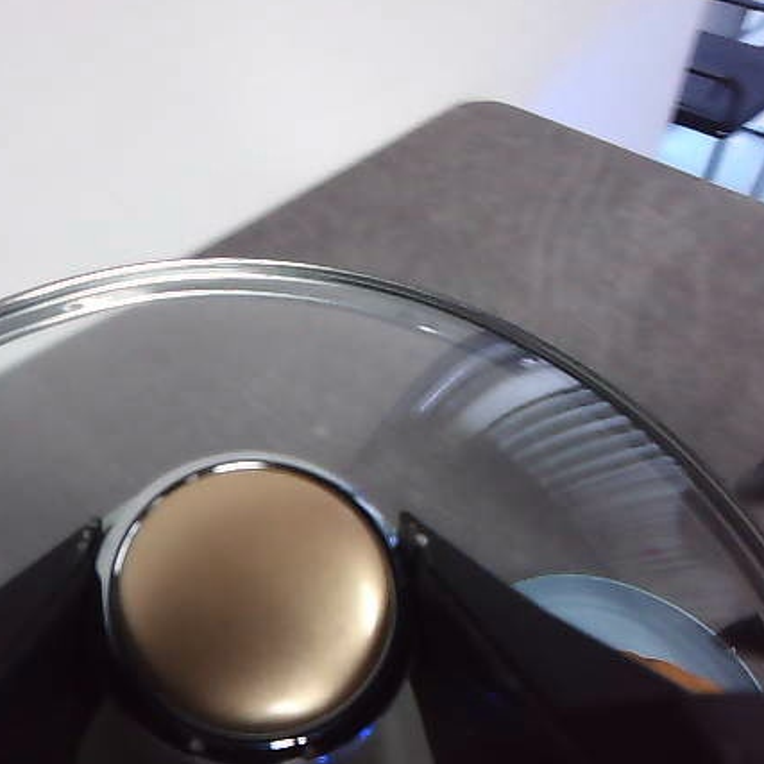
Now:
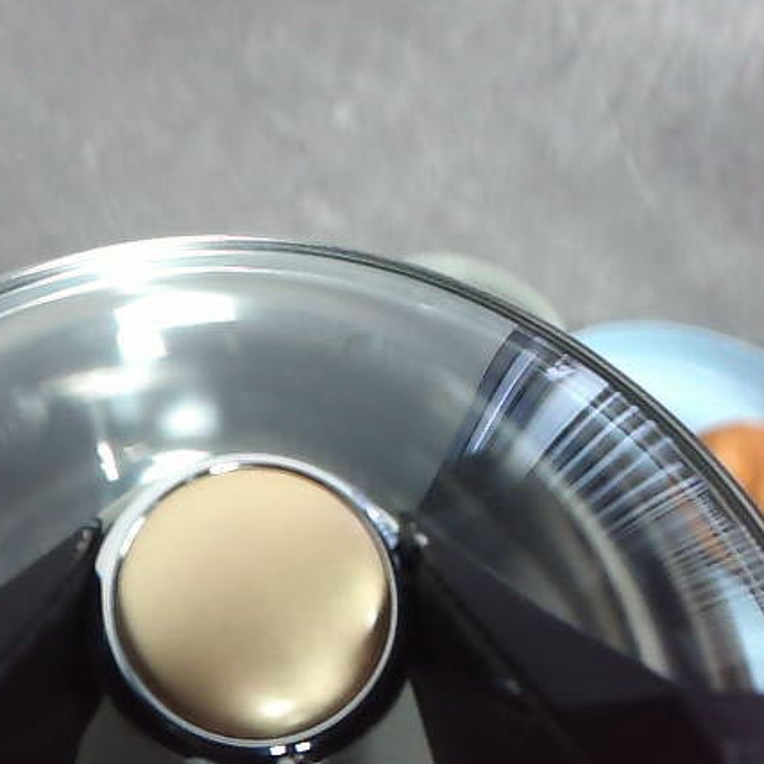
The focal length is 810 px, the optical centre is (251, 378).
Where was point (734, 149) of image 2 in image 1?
hidden
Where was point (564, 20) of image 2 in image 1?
hidden
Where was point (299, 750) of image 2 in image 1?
moved
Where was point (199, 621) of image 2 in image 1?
moved
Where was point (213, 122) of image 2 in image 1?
hidden
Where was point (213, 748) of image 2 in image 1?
moved
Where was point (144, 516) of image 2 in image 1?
moved
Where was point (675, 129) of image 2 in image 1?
hidden
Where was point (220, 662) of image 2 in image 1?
moved
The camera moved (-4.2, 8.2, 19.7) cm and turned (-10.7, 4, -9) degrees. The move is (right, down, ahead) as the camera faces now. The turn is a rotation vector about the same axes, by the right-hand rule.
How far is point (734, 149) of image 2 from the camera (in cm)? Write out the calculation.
Same point in image 1: hidden, so can't triangulate
Depth ≈ 51.5 cm
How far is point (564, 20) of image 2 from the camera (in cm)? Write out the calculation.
Same point in image 1: hidden, so can't triangulate
Depth ≈ 57.9 cm
